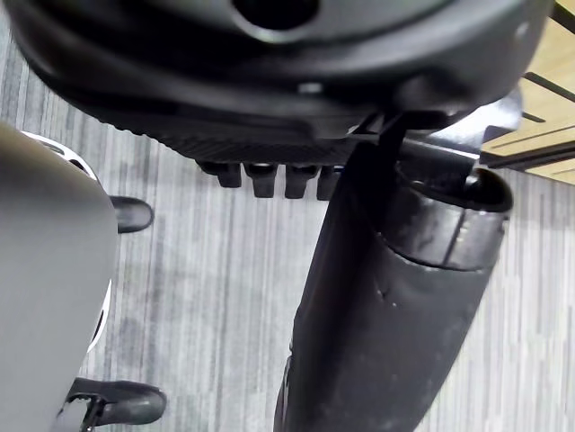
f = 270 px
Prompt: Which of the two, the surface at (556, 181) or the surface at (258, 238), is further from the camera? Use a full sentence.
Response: Depth comparison of the surface at (556, 181) and the surface at (258, 238): the farther is the surface at (556, 181).

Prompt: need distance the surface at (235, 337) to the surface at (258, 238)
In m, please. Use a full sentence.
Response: The actual distance between the surface at (235, 337) and the surface at (258, 238) is close to 0.235 m.

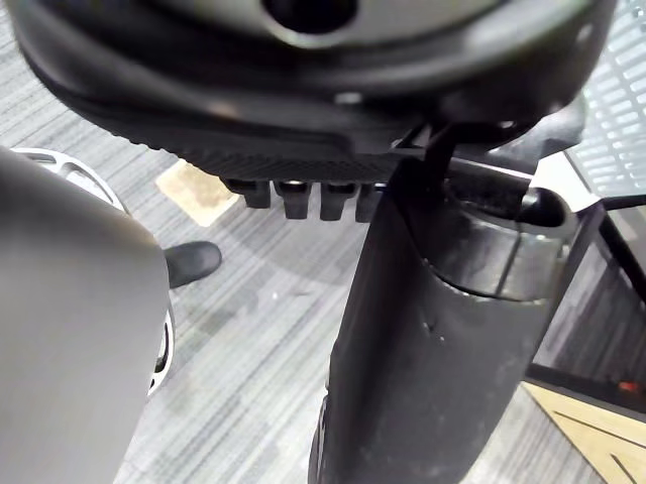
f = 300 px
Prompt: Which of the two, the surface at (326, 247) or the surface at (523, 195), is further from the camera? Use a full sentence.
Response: Depth comparison of the surface at (326, 247) and the surface at (523, 195): the farther is the surface at (326, 247).

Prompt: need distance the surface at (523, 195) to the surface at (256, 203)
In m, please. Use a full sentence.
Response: The actual distance between the surface at (523, 195) and the surface at (256, 203) is close to 0.101 m.

